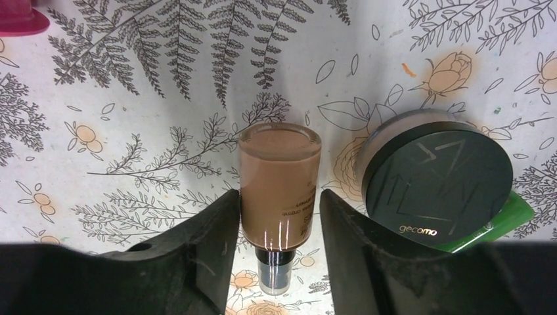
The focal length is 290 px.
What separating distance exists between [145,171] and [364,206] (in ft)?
0.41

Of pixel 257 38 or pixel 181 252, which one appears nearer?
pixel 181 252

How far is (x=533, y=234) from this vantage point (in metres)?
0.17

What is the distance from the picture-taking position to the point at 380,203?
0.13m

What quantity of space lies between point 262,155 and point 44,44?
0.12 meters

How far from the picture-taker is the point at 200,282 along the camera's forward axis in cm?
7.7

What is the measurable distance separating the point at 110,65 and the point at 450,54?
155 millimetres

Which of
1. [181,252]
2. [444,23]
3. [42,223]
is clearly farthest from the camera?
[42,223]

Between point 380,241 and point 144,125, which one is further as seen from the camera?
point 144,125

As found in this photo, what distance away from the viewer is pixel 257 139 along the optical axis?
12.1 cm

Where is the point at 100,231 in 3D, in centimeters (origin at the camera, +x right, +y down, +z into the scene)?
(-11.7, 4.6, 18.3)

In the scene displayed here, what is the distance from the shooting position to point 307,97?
135 millimetres

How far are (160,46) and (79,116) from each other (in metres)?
0.06

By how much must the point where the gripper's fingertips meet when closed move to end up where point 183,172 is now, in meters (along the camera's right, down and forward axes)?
(-0.054, -0.012, 0.009)

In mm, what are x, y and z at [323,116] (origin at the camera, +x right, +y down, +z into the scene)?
(21, -22, 139)

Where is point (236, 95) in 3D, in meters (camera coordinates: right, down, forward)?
(-0.021, -0.031, 0.137)

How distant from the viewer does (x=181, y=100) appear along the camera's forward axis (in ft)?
0.46

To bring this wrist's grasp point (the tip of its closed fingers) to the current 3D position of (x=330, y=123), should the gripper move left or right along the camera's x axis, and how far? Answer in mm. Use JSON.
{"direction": "right", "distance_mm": 25}

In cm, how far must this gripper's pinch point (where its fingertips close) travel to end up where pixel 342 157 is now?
3.9

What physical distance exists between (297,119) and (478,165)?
81 mm

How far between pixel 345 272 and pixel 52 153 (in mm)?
167

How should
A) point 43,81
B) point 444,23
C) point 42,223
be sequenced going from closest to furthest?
point 444,23 < point 43,81 < point 42,223

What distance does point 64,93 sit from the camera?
0.14 meters

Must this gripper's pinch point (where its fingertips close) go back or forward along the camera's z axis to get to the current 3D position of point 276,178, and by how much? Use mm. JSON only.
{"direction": "back", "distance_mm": 33}

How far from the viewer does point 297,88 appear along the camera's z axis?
0.13m

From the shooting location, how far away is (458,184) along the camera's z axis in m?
0.12

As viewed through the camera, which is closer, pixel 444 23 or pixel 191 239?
pixel 191 239
